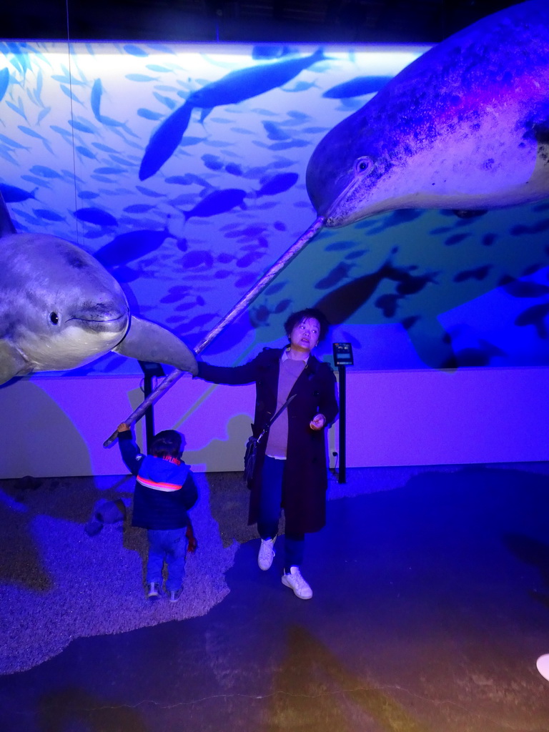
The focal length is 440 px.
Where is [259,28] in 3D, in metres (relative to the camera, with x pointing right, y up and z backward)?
(-0.12, 2.72, -3.54)

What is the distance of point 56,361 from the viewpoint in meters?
1.57

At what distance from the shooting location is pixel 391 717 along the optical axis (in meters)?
1.72

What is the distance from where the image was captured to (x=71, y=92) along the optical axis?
3.82 m

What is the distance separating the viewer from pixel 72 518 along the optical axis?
3.36 meters

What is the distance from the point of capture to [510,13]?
1.70 meters

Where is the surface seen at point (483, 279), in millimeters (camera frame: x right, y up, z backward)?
(2124, 882, -4461)

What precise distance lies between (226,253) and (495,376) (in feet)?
9.42

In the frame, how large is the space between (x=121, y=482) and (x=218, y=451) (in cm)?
91

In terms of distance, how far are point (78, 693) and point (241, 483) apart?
223 centimetres

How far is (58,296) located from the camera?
1.42 m

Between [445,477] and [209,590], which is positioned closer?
[209,590]

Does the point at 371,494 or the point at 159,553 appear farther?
the point at 371,494

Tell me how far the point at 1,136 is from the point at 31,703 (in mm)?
4313

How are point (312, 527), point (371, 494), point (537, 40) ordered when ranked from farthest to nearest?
point (371, 494)
point (312, 527)
point (537, 40)

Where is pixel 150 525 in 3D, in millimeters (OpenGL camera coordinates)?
(-648, -831, -2295)

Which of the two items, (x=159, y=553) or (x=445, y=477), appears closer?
(x=159, y=553)

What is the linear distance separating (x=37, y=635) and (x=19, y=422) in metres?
2.29

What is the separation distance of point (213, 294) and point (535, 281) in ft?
10.8

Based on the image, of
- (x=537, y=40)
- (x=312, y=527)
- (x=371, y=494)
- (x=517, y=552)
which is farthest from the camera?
(x=371, y=494)

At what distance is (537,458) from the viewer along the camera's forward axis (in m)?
4.34

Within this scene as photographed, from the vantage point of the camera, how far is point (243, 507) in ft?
11.6

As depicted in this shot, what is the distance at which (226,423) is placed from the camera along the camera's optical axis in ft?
13.6
